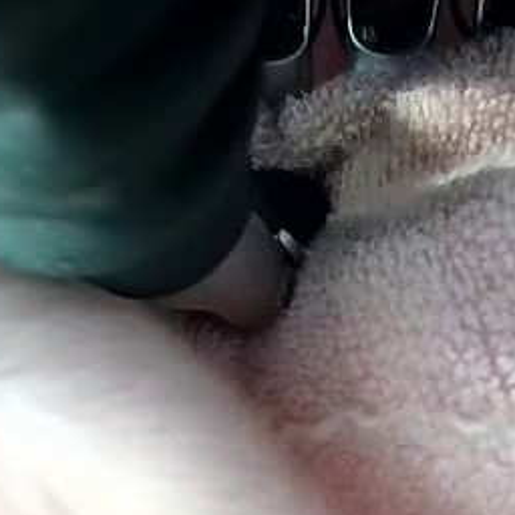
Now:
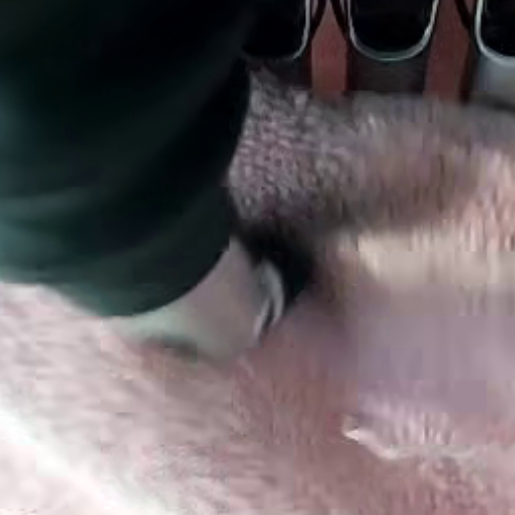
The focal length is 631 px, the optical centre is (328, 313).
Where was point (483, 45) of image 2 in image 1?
moved
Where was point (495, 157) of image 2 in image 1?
moved
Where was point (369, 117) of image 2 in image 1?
moved
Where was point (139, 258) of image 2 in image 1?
on the gripper
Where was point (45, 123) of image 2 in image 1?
on the gripper
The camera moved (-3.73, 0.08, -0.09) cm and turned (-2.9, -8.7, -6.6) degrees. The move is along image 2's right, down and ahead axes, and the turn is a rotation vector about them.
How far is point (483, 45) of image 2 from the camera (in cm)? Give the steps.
Same point in image 1: it moved, so can't triangulate
Depth by eye ≈ 10.3 cm
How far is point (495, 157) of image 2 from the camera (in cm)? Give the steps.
Same point in image 1: it moved, so can't triangulate
Depth by eye ≈ 10.1 cm
